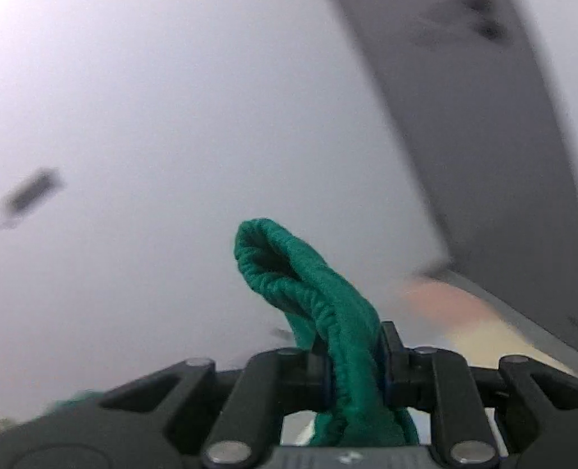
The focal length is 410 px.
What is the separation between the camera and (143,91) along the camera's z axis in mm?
1315

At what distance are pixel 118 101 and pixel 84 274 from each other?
2.072ft

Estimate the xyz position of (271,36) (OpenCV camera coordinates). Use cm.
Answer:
(-7.6, -67.7, 132.4)

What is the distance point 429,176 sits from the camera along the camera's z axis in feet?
4.533

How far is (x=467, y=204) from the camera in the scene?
122.9 centimetres

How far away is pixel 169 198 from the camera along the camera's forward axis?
140.4 centimetres

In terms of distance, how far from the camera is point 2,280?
1383mm

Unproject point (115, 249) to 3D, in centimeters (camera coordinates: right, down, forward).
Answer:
(-63.1, 5.1, 141.9)

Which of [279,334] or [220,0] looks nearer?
[220,0]

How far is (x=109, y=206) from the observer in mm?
1384

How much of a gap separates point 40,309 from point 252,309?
868mm

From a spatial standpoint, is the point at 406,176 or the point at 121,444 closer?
the point at 121,444

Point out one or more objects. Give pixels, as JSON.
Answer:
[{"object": "ribbed cuff", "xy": [312, 296]}]

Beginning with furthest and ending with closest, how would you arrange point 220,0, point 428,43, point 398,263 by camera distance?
point 398,263 → point 220,0 → point 428,43

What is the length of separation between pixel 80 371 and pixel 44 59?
1.210 meters

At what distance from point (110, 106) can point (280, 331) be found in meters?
1.036

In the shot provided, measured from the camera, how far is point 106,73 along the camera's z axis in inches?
50.58

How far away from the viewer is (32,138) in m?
1.294
